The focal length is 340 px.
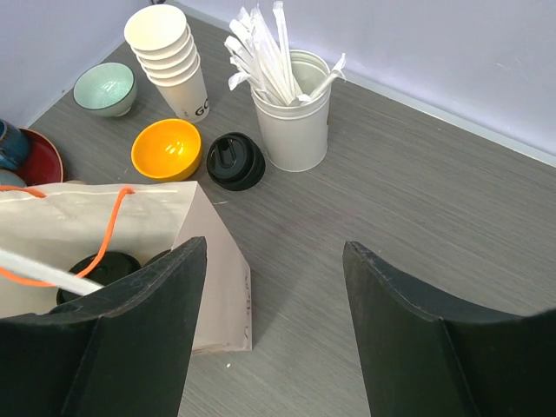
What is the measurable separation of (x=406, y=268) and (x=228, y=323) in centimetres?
27.4

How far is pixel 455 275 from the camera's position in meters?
0.470

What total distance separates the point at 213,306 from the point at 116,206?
0.115 metres

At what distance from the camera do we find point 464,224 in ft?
1.638

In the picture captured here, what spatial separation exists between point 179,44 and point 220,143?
0.150 meters

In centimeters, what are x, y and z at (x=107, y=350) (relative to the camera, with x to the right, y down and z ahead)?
(-3.4, 2.8, 6.6)

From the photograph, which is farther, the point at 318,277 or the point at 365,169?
the point at 365,169

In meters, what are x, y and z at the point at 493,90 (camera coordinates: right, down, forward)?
(0.342, -0.187, 0.537)

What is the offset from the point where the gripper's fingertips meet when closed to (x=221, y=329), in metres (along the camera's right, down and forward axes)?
(-0.051, 0.094, 0.163)

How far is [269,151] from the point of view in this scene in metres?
0.547

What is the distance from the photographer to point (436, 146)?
1.833ft

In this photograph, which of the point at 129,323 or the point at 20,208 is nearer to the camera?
the point at 129,323

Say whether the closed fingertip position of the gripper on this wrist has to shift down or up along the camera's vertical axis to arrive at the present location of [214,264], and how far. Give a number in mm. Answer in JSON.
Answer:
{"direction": "down", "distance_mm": 32}

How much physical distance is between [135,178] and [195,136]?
13.7cm

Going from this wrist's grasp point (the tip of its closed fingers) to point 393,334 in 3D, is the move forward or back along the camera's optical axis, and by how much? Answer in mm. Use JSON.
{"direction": "back", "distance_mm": 64}

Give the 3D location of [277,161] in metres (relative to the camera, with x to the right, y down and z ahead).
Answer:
(-0.003, -0.076, 0.550)

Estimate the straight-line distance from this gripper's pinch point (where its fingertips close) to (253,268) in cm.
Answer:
35.8

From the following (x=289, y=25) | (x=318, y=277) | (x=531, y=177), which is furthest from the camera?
(x=289, y=25)

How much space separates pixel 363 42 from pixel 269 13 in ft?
0.670

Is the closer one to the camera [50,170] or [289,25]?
[50,170]

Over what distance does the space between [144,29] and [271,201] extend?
309 mm

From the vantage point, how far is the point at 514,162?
534 millimetres

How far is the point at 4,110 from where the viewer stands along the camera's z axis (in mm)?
676

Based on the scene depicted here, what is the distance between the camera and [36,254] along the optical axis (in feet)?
1.153

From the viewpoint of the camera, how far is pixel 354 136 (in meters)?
0.580

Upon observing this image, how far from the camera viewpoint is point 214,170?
1.750 feet

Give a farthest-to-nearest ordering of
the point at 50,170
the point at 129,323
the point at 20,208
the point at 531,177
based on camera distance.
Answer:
the point at 50,170 > the point at 531,177 > the point at 20,208 > the point at 129,323
